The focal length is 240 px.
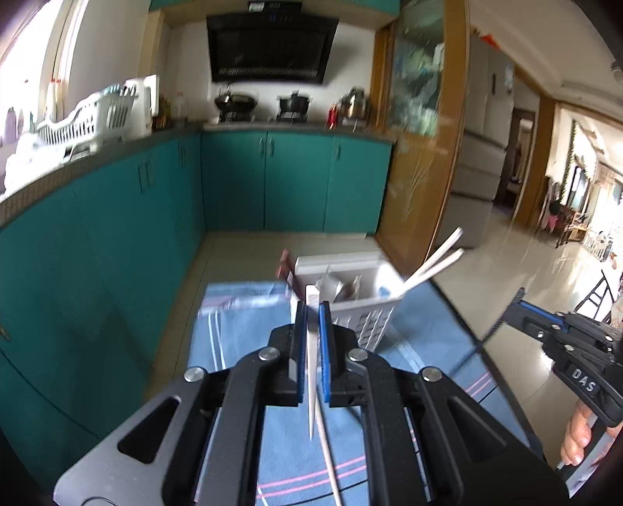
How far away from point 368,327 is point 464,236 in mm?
1943

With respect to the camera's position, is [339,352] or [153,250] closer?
[339,352]

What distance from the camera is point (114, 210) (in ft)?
1.679

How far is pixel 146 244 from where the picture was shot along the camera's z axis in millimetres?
733

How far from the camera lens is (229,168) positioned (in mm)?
1408

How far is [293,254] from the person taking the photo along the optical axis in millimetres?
1536

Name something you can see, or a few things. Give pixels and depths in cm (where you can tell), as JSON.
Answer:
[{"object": "white chopstick", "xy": [310, 362]}, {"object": "blue striped cloth", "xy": [233, 323], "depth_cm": 41.0}]

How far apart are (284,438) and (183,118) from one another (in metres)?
1.772

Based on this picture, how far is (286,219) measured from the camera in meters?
1.665

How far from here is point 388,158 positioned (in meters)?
1.538

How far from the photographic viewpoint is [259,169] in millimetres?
1448

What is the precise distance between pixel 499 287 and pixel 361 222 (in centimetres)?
124.9

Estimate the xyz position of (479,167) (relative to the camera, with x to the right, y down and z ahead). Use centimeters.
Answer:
(131.9, -63.7, 147.6)

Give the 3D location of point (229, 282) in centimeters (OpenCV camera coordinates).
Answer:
(-44.6, 18.4, 122.6)

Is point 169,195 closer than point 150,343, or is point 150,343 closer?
point 150,343

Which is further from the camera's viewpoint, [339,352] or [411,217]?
[411,217]

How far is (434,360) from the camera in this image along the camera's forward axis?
367mm

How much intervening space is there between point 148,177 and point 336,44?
1.816 metres
